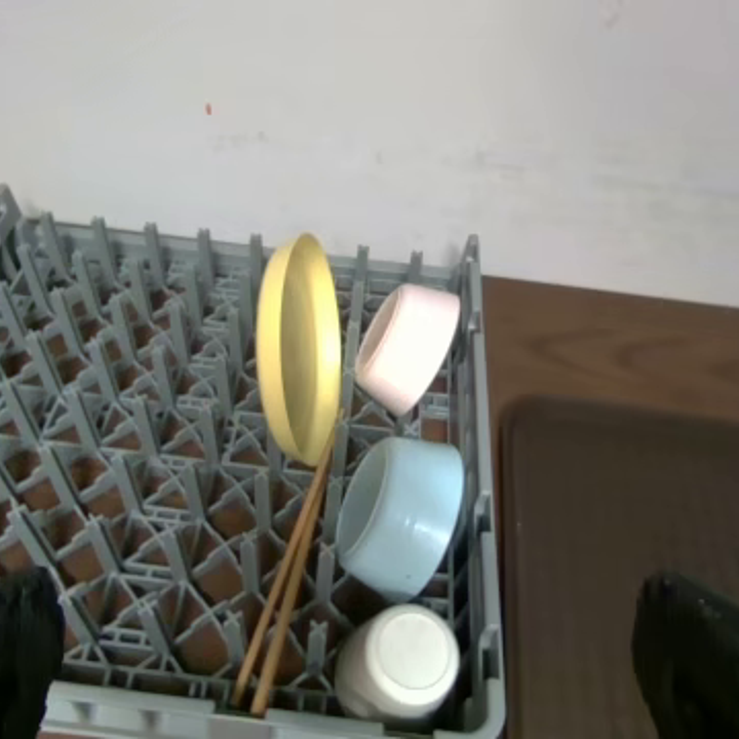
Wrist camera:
measured fingertip distance to the cup at (x=397, y=524) (inches): 13
